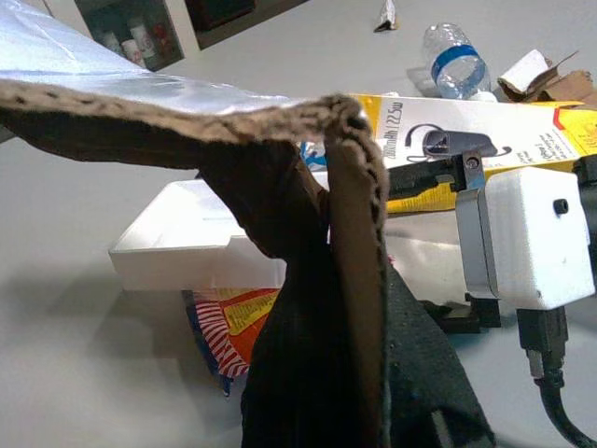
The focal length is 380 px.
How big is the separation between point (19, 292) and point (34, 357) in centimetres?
7.7

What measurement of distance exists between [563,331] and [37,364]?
0.295 m

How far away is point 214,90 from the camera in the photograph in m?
0.077

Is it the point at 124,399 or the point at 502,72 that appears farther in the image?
the point at 502,72

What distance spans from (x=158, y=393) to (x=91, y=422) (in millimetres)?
38

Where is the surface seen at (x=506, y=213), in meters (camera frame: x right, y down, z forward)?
(0.071, -0.003, 0.129)

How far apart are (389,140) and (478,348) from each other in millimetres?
186

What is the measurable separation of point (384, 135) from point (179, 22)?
905 millimetres

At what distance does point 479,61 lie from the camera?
390 mm

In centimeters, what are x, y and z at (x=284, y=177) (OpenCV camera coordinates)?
(-0.3, -0.8, 7.2)

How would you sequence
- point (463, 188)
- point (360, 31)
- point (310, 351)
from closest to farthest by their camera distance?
point (310, 351)
point (463, 188)
point (360, 31)

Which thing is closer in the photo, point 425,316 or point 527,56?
point 425,316

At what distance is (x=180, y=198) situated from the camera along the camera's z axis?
0.315 m

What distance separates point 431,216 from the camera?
0.944 feet

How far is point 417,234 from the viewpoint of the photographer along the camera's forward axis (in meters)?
0.275

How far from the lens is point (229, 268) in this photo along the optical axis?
22.6 cm

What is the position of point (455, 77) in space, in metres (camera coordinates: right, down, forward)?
(0.161, -0.151, 0.391)

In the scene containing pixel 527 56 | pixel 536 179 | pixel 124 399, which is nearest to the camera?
pixel 536 179

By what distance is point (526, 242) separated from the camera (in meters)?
0.123

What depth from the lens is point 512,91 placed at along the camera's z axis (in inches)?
15.23

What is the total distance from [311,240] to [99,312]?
0.247 meters

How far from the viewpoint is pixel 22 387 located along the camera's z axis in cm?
23.4
